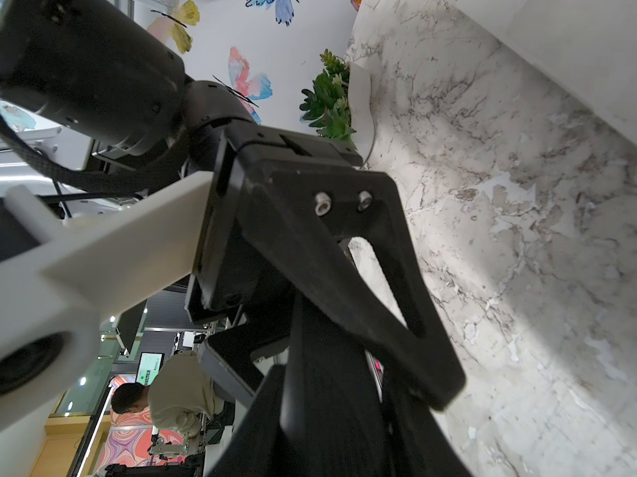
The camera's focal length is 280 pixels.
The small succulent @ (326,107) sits 0.375 m from the camera.
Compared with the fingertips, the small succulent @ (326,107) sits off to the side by 0.008 m to the left.
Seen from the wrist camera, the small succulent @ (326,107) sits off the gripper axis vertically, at 0.048 m up.
